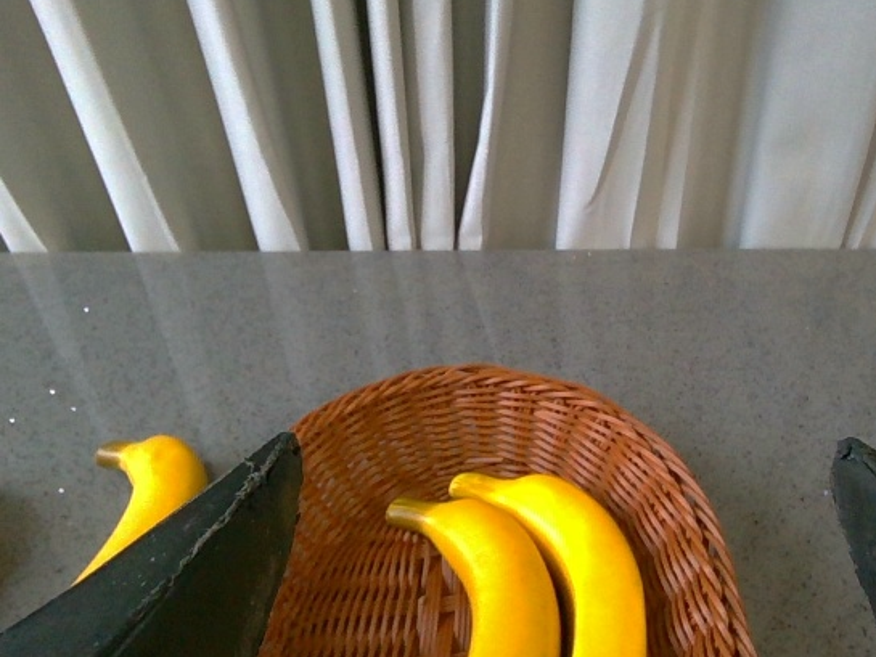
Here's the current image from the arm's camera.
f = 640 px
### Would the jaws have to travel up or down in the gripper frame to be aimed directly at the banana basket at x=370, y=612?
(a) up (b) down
b

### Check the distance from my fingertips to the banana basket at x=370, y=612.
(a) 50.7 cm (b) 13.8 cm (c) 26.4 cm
c

